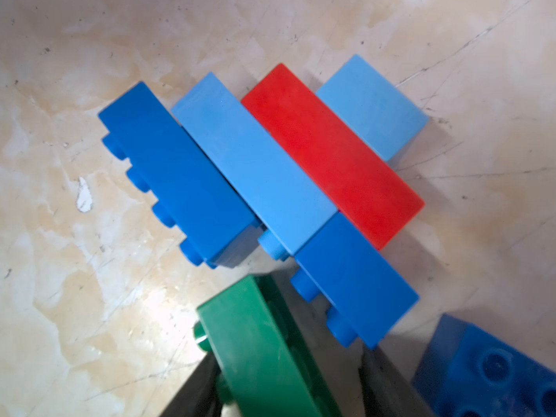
Q1. Suppose the green brick at x=274, y=382 stays put and the small blue brick at x=496, y=396 is blown away from it. Would the small blue brick at x=496, y=396 drift to the right in the photo?
A1. Yes

Q2. Quick one: tapping the small blue brick at x=496, y=396 to move it farther from the green brick at x=274, y=382. right or left side, as seen in the image?
A2. Left

